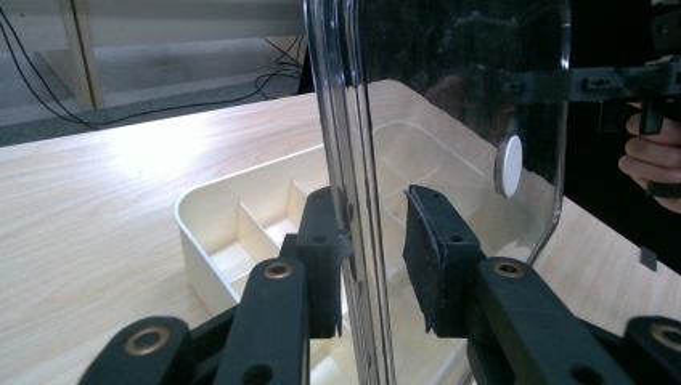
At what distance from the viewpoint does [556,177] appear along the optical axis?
0.33 metres

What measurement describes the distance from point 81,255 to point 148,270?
0.05 metres

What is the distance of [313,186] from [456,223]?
10.97 inches

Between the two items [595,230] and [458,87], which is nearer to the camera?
[458,87]

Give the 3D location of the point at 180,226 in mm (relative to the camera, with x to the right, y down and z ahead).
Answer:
(-104, 22, 227)

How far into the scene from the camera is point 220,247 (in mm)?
305

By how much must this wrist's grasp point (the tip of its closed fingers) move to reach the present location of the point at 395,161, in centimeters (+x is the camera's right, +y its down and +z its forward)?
(1.4, -2.1, 3.8)

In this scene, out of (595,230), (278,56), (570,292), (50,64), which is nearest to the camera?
(570,292)

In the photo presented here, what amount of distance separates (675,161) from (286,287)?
355 millimetres

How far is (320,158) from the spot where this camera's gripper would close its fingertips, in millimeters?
231

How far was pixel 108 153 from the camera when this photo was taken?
0.35 meters

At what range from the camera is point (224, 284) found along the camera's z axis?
0.20 m

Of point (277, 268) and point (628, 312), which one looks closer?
point (277, 268)

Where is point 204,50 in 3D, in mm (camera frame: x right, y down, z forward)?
(-742, -778, 1894)

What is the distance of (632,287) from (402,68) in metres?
0.47

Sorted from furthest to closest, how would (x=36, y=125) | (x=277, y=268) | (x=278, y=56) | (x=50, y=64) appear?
(x=278, y=56) → (x=50, y=64) → (x=36, y=125) → (x=277, y=268)

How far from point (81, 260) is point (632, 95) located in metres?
0.45

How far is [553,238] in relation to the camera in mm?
468

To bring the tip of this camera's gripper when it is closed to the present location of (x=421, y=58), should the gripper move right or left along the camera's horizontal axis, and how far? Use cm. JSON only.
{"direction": "right", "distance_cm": 3.0}

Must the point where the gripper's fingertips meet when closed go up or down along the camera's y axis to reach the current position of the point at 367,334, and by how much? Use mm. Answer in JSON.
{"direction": "down", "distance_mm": 31}

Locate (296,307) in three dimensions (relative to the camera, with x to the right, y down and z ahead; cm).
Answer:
(-0.8, 2.0, 6.1)

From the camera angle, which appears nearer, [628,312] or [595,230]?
[628,312]

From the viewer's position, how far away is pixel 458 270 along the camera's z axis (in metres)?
0.08

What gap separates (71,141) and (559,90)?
0.45 m

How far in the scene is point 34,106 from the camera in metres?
1.21

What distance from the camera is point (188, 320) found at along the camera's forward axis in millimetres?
258

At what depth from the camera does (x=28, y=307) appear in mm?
236
